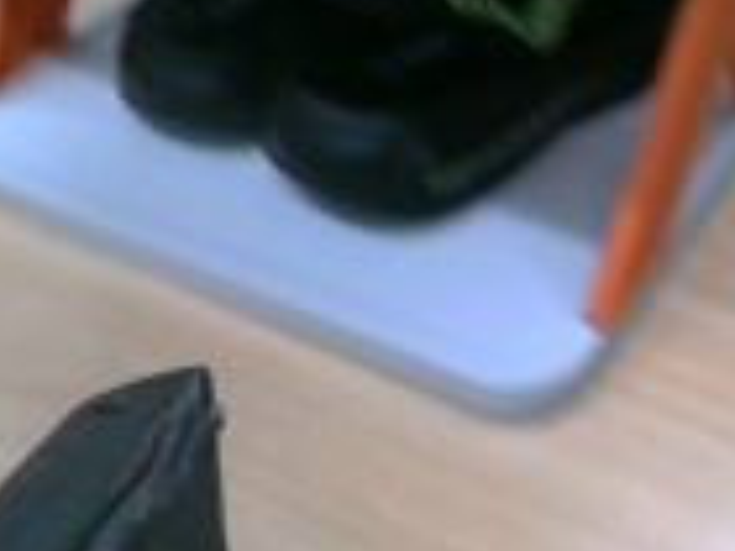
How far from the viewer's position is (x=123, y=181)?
374mm

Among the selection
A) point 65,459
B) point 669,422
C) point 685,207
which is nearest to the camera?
point 65,459

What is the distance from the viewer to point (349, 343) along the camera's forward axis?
1.042 ft

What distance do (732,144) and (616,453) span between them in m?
0.118

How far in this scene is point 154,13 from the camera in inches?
14.89

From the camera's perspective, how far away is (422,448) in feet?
0.963

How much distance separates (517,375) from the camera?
0.291 metres

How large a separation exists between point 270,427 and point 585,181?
12.2 centimetres

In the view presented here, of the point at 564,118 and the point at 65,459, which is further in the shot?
the point at 564,118

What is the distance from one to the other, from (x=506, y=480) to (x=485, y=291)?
0.058 m

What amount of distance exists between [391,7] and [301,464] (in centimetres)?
12.5

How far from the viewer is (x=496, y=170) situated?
13.51 inches

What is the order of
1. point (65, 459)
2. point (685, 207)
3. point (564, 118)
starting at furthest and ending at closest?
point (564, 118), point (685, 207), point (65, 459)

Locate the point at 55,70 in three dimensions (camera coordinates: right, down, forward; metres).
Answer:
(-0.107, -0.071, 0.421)

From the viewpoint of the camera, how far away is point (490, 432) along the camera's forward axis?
11.58 inches

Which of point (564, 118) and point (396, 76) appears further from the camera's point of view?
point (564, 118)

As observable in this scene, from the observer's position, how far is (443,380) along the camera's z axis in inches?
11.83

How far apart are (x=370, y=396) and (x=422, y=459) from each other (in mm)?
26

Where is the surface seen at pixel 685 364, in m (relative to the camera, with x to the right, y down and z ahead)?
(0.087, 0.024, 0.302)

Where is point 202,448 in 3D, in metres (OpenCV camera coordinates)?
(-0.013, 0.014, 0.094)

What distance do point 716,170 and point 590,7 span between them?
0.210ft

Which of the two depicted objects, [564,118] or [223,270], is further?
[564,118]

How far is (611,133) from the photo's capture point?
1.184 ft
